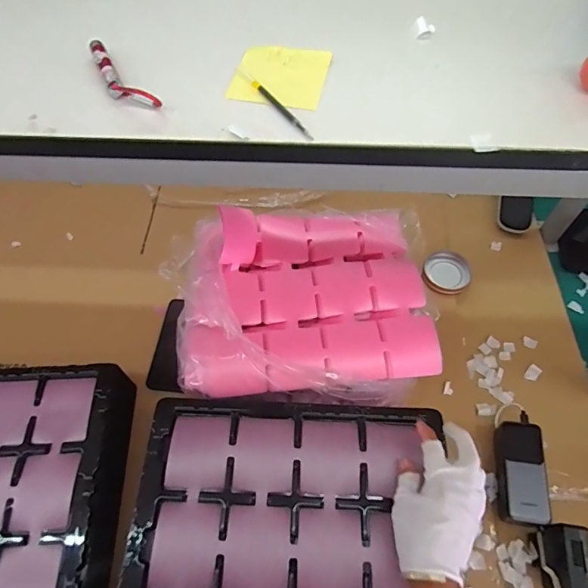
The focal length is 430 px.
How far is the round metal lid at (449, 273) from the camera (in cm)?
80.9
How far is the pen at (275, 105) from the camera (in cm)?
34.7
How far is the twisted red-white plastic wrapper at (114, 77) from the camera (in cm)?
35.2
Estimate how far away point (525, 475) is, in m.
0.58
